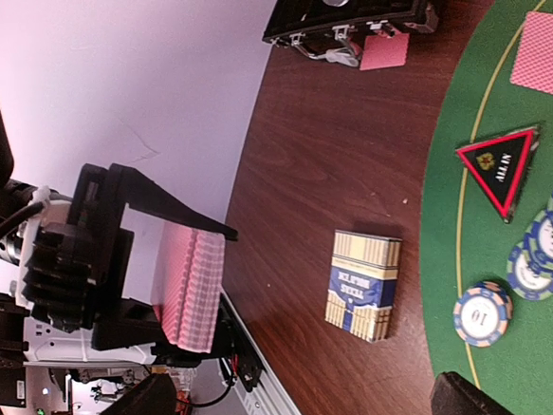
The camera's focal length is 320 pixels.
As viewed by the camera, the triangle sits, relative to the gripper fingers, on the right.
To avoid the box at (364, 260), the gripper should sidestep left.
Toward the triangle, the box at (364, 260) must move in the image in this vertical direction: up.
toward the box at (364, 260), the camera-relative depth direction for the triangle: farther
